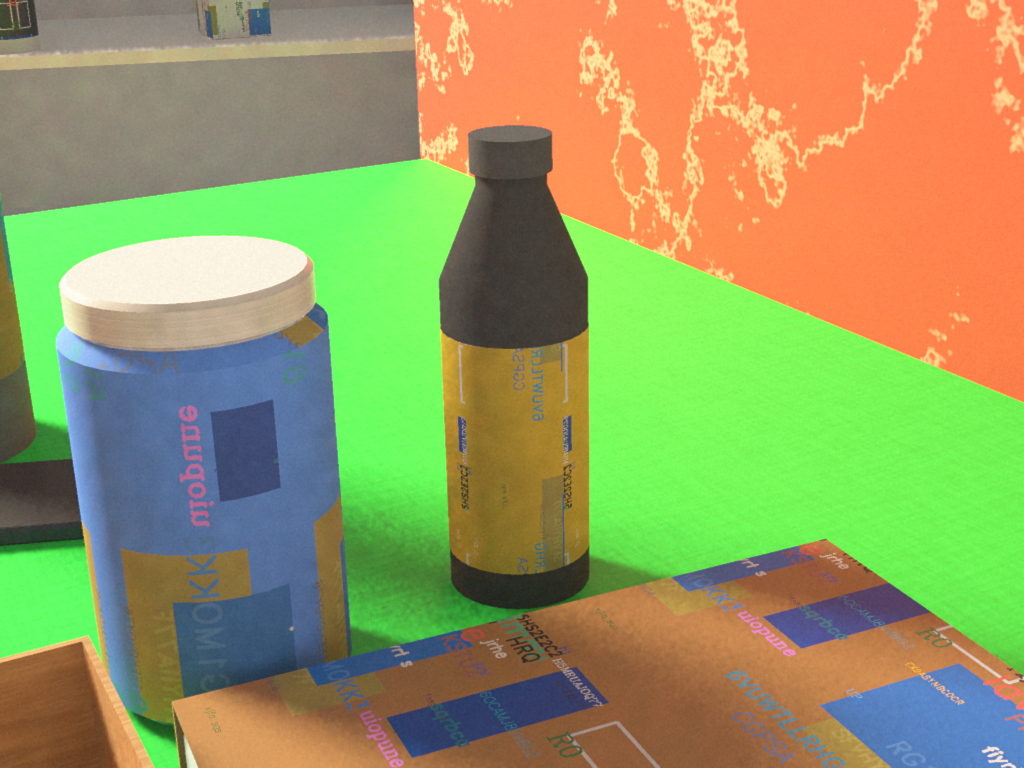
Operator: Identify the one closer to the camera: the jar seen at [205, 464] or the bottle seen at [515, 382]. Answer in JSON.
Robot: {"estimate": "jar"}
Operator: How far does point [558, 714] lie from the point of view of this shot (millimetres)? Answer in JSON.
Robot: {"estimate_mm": 435}
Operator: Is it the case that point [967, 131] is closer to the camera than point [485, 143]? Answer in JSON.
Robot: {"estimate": false}
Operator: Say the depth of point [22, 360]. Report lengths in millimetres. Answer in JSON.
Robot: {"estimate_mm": 699}
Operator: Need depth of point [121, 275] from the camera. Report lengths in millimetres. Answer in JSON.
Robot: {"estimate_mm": 454}
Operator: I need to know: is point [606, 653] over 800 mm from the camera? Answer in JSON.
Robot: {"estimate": false}
